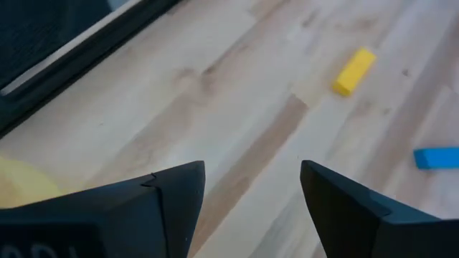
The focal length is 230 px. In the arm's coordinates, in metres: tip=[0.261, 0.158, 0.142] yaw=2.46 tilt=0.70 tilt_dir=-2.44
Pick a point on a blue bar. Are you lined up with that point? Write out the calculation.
Blue bar: pixel (435, 157)
Going straight down, the gripper lands at: (220, 195)
Offset right in the picture ≈ 0.266 m
Offset up in the picture ≈ 0.044 m
Picture right, in the arm's axes = (cos(yaw), sin(yaw)) = (cos(2.46), sin(2.46)) = (-0.777, 0.630)
Picture up, in the arm's axes = (-sin(yaw), cos(yaw)) = (-0.630, -0.777)
Move = offset right × picture right + offset up × picture up = 0.266 × (-0.777, 0.630) + 0.044 × (-0.630, -0.777) = (-0.234, 0.133) m
Target = tip + move = (0.261, 0.158) + (-0.234, 0.133) = (0.027, 0.291) m
Distance to move = √((-0.234)² + 0.133²) = 0.269 m
Lined up (within 0.02 m)? 0.269 ≥ 0.02, so no
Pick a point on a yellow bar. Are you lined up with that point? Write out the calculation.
Yellow bar: pixel (353, 71)
Going straight down, the gripper lands at: (220, 195)
Offset right in the picture ≈ 0.173 m
Offset up in the picture ≈ 0.155 m
Picture right, in the arm's axes = (cos(yaw), sin(yaw)) = (cos(2.46), sin(2.46)) = (-0.777, 0.630)
Picture up, in the arm's axes = (-sin(yaw), cos(yaw)) = (-0.630, -0.777)
Move = offset right × picture right + offset up × picture up = 0.173 × (-0.777, 0.630) + 0.155 × (-0.630, -0.777) = (-0.232, -0.011) m
Target = tip + move = (0.261, 0.158) + (-0.232, -0.011) = (0.029, 0.147) m
Distance to move = √((-0.232)² + (-0.011)²) = 0.232 m
Lined up (within 0.02 m)? 0.232 ≥ 0.02, so no
